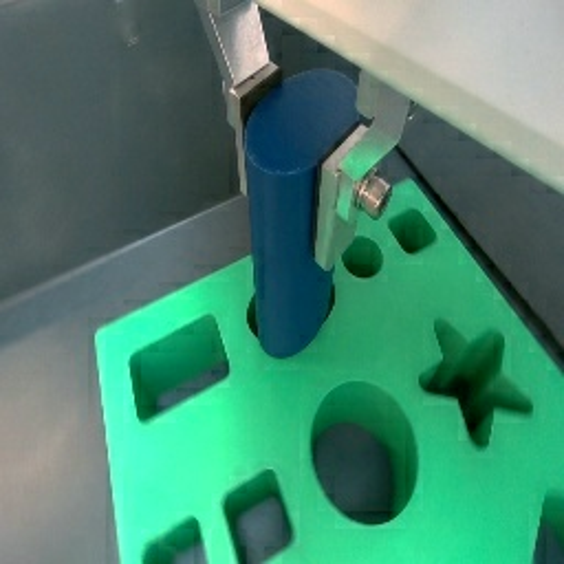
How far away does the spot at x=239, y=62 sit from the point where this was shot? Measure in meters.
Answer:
About 0.123 m
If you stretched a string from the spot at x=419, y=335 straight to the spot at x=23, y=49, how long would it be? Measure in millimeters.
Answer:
About 276 mm
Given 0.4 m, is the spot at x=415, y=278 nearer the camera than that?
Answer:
Yes
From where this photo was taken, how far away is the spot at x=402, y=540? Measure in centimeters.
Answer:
About 15.1 cm
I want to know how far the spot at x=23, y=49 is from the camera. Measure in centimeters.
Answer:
About 21.5 cm
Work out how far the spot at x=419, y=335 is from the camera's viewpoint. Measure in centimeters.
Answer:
About 19.5 cm
